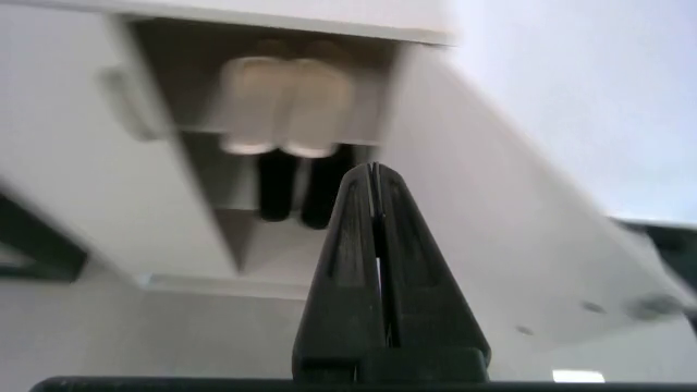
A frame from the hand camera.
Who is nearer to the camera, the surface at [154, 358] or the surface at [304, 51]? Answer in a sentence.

It looks like the surface at [304, 51] is nearer.

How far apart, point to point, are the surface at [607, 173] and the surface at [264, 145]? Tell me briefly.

About 30.3 inches, straight-line.

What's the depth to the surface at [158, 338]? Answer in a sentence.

The camera is 34.8 inches from the surface at [158, 338].

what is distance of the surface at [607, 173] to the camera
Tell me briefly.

Somewhere near 31.6 inches.

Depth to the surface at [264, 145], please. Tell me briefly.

Estimated at 19.9 inches.

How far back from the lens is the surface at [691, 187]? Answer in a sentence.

The depth is 33.3 inches.

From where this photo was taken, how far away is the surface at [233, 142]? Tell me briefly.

Close to 19.8 inches.

